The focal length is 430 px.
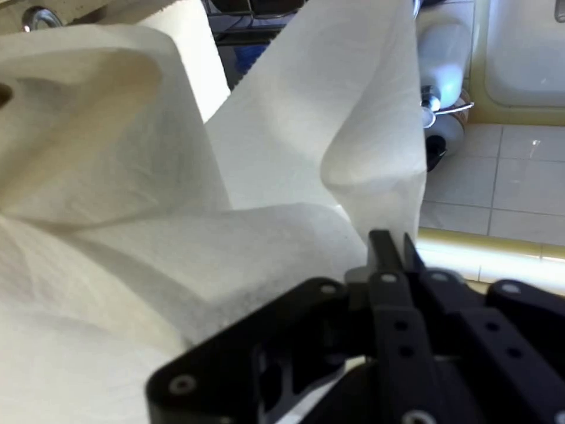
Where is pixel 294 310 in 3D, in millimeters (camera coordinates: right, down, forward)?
(3, 25, 110)

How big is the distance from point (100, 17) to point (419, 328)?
318 mm

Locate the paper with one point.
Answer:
(281, 141)

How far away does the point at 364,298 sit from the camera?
0.120 metres

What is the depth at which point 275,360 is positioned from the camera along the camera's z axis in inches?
3.94

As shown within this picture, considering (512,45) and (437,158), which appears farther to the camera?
(512,45)

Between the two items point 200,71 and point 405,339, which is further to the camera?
point 200,71

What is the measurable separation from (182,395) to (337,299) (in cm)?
4.9

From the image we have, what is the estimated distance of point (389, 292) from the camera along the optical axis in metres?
0.118

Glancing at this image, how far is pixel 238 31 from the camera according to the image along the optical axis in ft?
2.099

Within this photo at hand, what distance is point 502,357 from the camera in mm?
85

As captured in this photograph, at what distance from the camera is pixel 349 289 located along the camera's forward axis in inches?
5.00

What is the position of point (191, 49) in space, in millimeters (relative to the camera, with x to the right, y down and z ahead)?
(-69, -125, 337)

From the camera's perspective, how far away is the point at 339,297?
118mm

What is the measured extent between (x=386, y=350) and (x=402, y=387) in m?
0.013

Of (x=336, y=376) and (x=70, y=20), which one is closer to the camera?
(x=336, y=376)

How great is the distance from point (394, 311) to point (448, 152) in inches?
21.13

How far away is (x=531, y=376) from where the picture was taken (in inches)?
3.03
